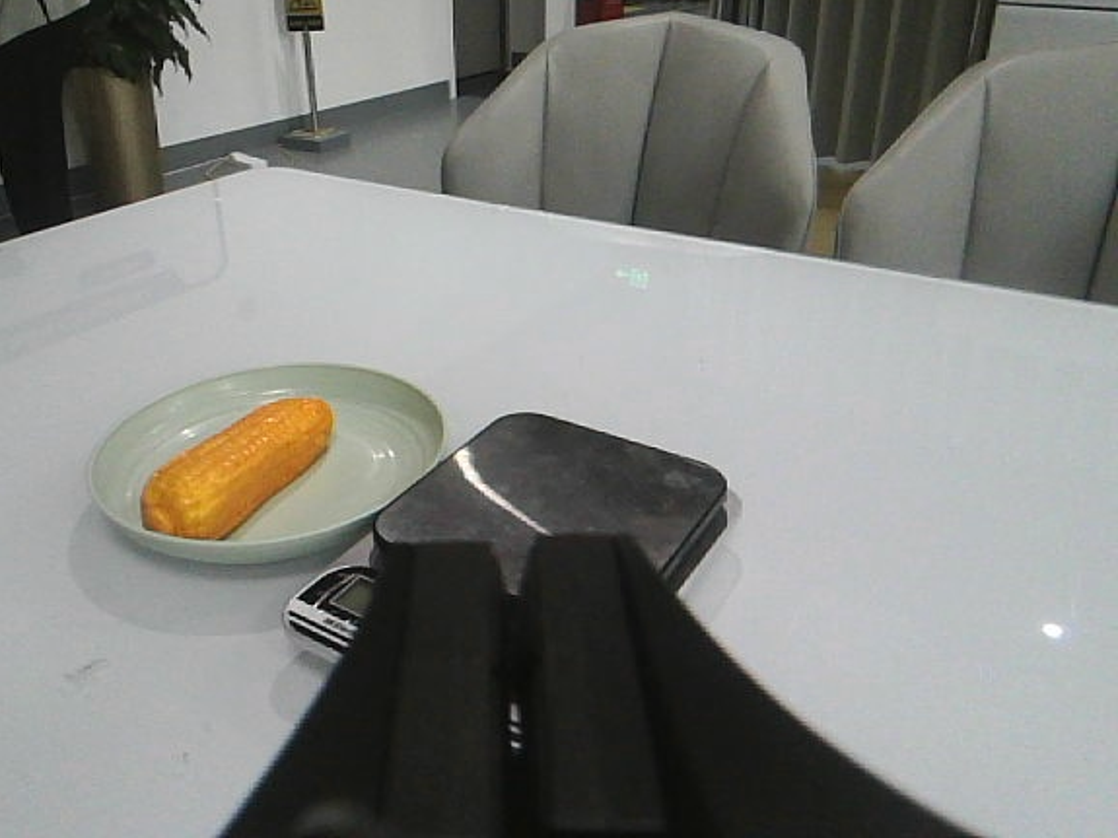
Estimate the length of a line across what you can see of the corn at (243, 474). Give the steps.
Actual size ≈ 4.3 cm
Edge pixels: (215, 436), (264, 502)
Size in pixels = √((264 - 215)² + (502 - 436)²) = 82 px
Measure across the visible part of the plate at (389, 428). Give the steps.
Actual size ≈ 19.0 cm
Edge pixels: (94, 499), (441, 429)
Size in pixels = √((441 - 94)² + (499 - 429)²) = 354 px
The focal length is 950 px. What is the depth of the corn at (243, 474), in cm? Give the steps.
Distance from the camera = focal length · actual size / size in pixels = 950 · 4.3 / 82 = 49.8 cm
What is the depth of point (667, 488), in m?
0.47
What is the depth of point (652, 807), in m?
0.07
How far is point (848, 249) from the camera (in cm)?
103.7
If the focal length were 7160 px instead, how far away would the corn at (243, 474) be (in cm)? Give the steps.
Distance from the camera = focal length · actual size / size in pixels = 7160 · 4.3 / 82 = 375.5 cm
